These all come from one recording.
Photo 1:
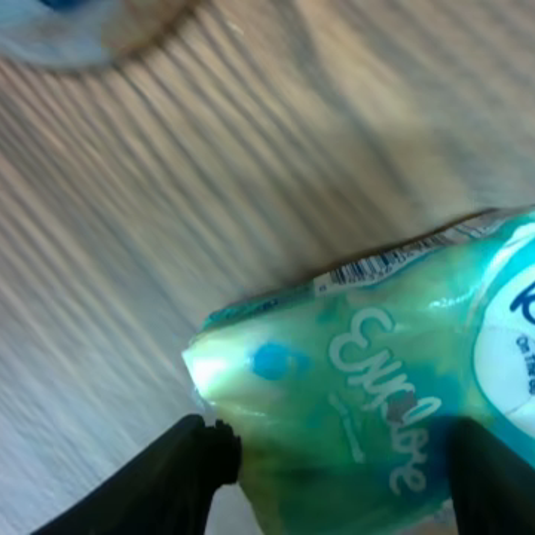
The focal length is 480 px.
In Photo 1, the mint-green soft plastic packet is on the right.
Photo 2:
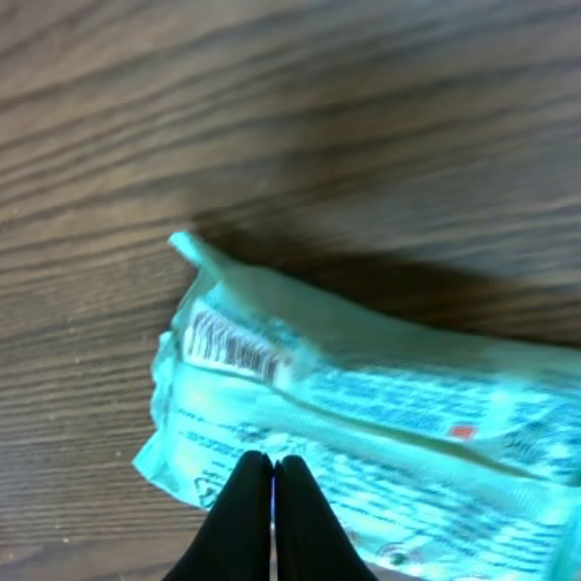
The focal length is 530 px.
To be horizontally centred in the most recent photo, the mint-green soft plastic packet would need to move left.
